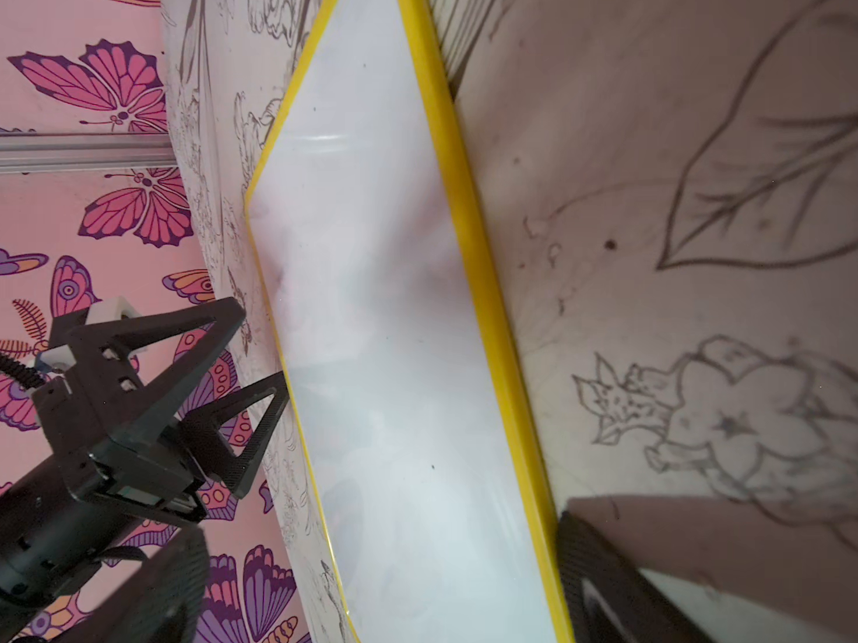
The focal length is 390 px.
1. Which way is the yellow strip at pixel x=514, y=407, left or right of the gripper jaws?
right
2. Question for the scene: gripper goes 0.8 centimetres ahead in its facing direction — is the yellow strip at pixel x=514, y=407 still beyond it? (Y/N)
Y
